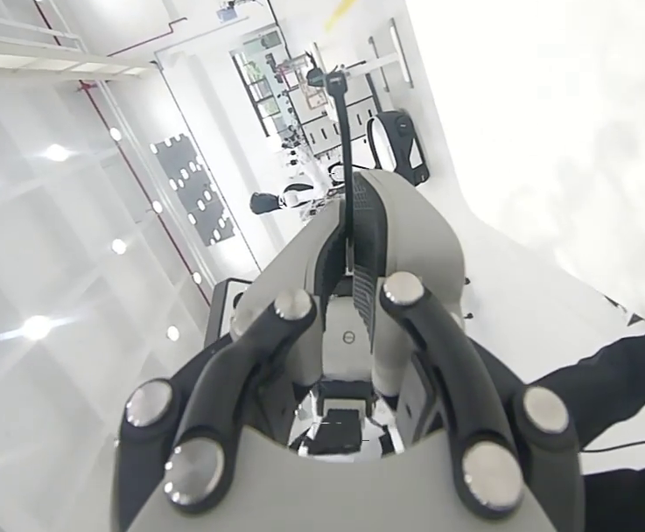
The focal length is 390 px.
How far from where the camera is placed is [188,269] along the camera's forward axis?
677.5cm

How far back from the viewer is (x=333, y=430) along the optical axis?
265 millimetres

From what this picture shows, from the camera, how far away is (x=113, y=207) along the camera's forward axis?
575.5 cm

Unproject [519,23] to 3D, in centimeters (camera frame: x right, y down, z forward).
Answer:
(17.8, -21.8, 30.5)

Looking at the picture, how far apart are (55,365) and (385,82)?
4.46 meters

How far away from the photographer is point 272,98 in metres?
6.06

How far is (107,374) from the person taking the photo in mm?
5083

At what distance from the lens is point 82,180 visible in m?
5.43

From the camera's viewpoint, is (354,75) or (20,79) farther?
(20,79)

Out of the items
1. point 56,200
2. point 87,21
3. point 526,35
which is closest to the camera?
point 526,35

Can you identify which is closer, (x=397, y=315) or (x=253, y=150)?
(x=397, y=315)

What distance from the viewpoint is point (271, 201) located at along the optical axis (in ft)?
10.41

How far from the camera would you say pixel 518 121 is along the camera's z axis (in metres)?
0.38

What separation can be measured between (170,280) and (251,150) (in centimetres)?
245.8

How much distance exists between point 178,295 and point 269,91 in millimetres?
3586

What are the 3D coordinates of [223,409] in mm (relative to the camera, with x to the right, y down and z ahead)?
(-17, 24, 75)

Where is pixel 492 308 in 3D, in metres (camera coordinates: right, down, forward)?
(1.327, 0.303, 3.048)

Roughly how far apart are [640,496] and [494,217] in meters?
0.61

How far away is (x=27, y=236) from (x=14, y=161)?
983mm

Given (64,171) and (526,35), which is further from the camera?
(64,171)

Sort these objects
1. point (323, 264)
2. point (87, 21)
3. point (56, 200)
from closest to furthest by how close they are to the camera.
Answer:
point (323, 264) → point (56, 200) → point (87, 21)

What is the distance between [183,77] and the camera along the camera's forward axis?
608.5cm

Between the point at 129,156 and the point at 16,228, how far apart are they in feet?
7.43
